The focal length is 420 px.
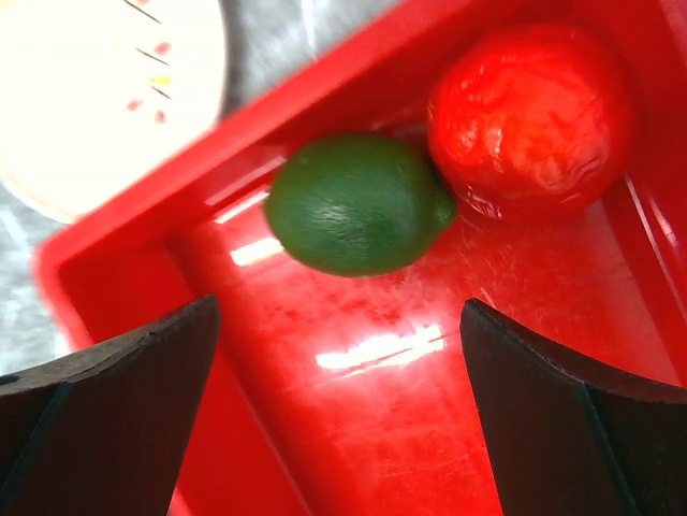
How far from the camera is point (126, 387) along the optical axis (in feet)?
0.298

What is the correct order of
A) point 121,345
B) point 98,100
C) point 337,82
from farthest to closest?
point 98,100 > point 337,82 > point 121,345

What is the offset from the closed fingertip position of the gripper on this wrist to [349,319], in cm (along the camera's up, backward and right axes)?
(-1.9, -9.9, 0.4)

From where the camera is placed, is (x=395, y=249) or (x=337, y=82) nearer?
(x=337, y=82)

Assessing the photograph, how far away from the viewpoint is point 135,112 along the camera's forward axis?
253mm

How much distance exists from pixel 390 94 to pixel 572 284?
0.129 metres

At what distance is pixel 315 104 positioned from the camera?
0.159 metres

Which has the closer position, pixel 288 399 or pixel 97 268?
pixel 97 268

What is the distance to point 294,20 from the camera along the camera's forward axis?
217 mm

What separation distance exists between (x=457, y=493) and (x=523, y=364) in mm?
205

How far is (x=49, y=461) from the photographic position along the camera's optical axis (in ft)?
0.226

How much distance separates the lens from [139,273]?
0.815 ft

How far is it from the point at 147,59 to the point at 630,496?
0.932 ft

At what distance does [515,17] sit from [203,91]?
6.50 inches

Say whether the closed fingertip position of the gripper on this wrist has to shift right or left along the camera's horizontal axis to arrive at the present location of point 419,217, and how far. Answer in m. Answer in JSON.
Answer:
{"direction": "right", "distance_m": 0.033}

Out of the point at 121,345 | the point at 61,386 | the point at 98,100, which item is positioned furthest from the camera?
the point at 98,100

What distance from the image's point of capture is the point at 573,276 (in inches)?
8.19

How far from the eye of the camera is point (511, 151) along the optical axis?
14.9 cm

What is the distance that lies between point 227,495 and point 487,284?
0.628ft

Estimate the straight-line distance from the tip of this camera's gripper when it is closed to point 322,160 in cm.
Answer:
6.5

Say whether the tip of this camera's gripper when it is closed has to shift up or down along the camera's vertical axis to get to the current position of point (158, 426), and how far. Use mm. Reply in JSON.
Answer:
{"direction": "down", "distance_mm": 25}

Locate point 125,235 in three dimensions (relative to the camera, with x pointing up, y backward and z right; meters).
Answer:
(0.010, -0.210, -0.114)

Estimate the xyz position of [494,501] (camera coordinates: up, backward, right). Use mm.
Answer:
(-148, -251, 86)

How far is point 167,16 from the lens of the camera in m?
0.233

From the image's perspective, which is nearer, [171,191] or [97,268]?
[171,191]

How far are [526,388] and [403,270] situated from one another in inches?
5.56

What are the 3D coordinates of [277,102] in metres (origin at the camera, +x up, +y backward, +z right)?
(0.058, -0.159, -0.028)
